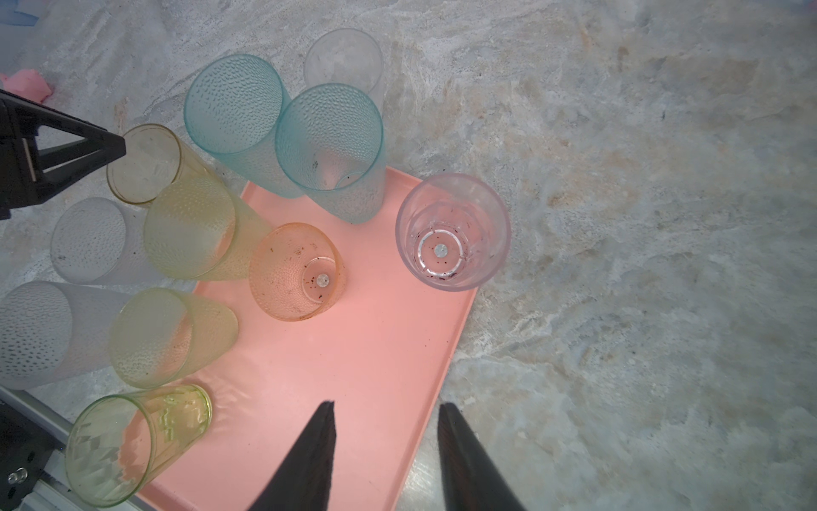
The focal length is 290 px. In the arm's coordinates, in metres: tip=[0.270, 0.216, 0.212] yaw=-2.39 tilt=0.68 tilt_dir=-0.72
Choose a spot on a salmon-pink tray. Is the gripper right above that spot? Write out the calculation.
Salmon-pink tray: at (367, 355)
Where the gripper would land: (401, 352)
Gap right in the picture: about -0.034 m
Gap up in the picture: about -0.003 m
Picture right, in the arm's axes = (cos(yaw), sin(yaw)) = (cos(-2.39), sin(-2.39)) = (-0.731, -0.683)
Picture up, in the arm's axes = (-sin(yaw), cos(yaw)) = (0.683, -0.731)
Move = gap right * picture right + gap up * picture up = -0.034 * (-0.731, -0.683) + (-0.003) * (0.683, -0.731) = (0.023, 0.025) m
Target = tip + move = (0.270, 0.216) + (0.023, 0.025) = (0.293, 0.241) m
Length of the move = sqrt(0.023^2 + 0.025^2) = 0.034 m
Lined up (within 0.02 m)? 0.034 >= 0.02, so no
